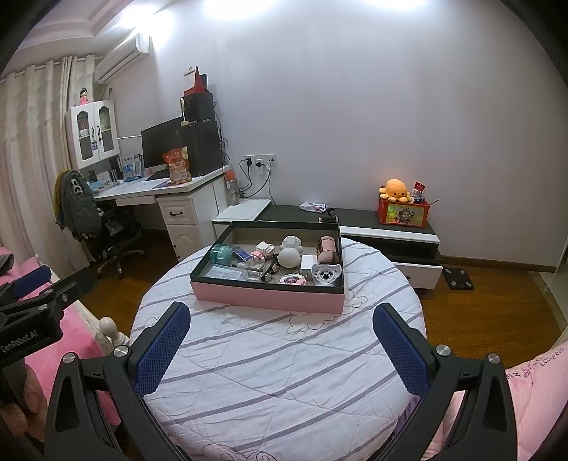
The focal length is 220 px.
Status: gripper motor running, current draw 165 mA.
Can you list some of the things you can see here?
I can see an open box of small items, a white quilted cover, a desk with a monitor, an office chair, a low cabinet, an orange plush toy and a curtain.
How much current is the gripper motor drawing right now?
The gripper motor is drawing 165 mA.
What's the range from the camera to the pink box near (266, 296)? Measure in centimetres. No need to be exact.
Approx. 37 cm
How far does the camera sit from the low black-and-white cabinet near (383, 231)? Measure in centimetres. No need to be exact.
Approx. 122 cm
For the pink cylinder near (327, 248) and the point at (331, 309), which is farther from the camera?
The pink cylinder near (327, 248)
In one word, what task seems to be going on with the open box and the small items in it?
Sorting
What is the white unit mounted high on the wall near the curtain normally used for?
Cooling the room
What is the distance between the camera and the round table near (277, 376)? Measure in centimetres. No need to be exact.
Approx. 26 cm
